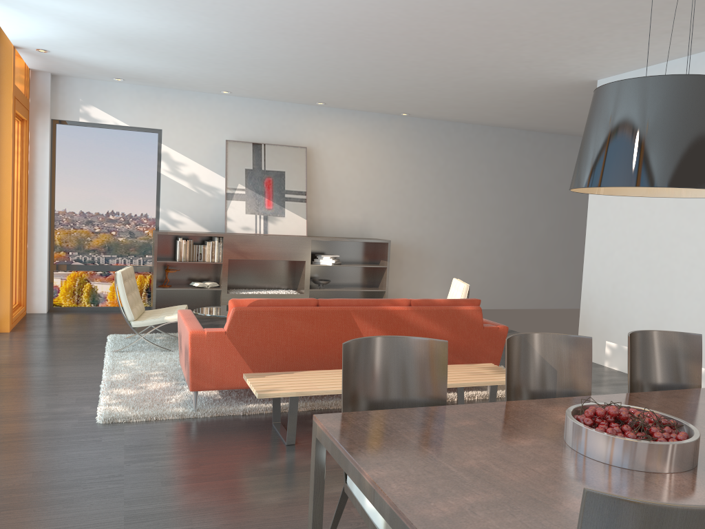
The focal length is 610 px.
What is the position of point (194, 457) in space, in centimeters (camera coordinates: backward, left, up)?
(-363, 94, -118)

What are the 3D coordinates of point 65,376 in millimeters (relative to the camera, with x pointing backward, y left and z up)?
(-5195, 2446, -997)

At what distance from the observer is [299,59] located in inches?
260

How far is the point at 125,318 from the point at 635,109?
5.25 meters

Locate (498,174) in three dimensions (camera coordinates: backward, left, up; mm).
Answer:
(-10537, -2513, 1459)

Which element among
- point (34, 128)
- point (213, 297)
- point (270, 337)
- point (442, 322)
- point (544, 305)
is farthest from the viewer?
point (544, 305)

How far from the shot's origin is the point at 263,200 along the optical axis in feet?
29.1

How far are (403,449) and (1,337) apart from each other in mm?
5992

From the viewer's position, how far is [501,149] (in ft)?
34.5

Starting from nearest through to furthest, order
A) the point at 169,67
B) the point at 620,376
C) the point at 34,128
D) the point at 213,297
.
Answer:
the point at 620,376, the point at 169,67, the point at 34,128, the point at 213,297

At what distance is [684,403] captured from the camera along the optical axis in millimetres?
2740

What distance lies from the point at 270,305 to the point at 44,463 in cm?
171

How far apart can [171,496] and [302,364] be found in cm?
159

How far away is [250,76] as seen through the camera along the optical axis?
7.52 metres

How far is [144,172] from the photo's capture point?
28.3 feet

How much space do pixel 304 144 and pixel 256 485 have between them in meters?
6.71

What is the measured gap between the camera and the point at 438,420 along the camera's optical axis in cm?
233

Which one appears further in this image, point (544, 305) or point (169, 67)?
point (544, 305)

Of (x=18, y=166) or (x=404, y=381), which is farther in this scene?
(x=18, y=166)

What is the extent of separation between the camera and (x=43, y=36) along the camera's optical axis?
619 centimetres

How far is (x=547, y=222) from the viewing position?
432 inches

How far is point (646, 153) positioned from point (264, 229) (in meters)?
7.31

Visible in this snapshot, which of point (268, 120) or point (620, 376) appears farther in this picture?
point (268, 120)
